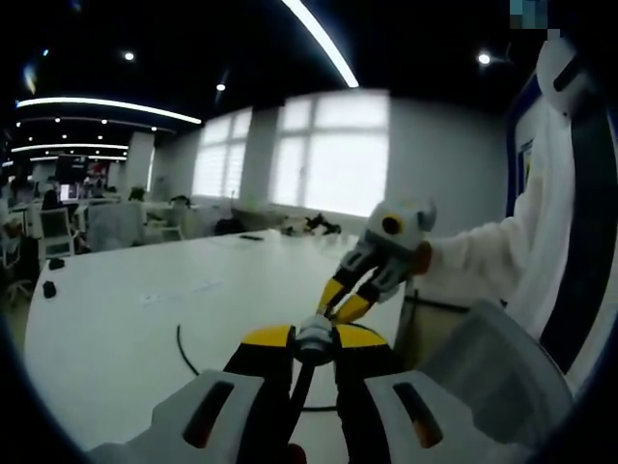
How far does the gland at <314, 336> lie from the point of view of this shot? 9.4cm.
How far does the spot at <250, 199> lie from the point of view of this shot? 313.3cm.
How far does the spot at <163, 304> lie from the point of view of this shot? 43.1cm.
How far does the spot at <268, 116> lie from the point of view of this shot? 283.7cm.
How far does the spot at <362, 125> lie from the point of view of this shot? 226.6cm.
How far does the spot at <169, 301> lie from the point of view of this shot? 45.4cm.
